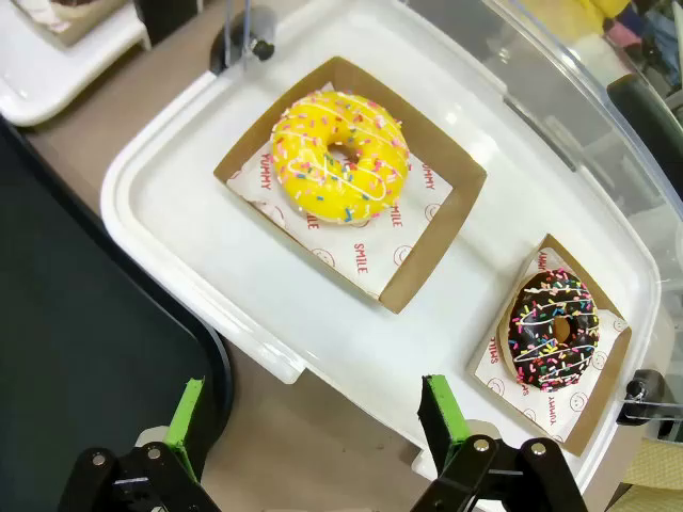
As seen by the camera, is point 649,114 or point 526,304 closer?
point 649,114

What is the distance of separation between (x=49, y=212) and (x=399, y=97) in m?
0.27

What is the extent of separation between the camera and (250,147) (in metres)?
0.24

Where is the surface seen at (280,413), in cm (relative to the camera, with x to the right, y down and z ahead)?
(-4.0, 9.7, 23.7)

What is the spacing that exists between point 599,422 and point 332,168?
0.31 meters

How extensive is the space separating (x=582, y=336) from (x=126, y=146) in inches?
13.89

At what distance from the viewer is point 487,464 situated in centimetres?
8.7

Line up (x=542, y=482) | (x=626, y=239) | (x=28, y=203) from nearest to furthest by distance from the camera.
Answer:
(x=542, y=482) < (x=28, y=203) < (x=626, y=239)

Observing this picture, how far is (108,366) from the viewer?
215mm

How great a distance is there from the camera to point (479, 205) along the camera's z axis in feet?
0.95

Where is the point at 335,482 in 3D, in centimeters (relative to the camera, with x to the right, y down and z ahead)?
(-0.4, 15.0, 23.6)

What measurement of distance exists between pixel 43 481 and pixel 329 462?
21.7 centimetres

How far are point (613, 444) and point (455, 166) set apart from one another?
0.32m

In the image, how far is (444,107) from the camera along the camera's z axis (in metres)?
0.30

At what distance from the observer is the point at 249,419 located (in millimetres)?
231

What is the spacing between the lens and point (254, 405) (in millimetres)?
234

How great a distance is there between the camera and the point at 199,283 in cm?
21.8

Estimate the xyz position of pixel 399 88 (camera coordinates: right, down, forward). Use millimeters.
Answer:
(48, -146, 296)

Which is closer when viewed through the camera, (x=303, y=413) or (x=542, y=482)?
(x=542, y=482)

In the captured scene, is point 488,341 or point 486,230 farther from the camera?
point 486,230

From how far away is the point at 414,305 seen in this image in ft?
0.87

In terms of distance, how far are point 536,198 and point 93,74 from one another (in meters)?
0.38

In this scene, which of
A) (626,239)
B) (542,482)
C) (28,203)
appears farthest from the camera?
(626,239)
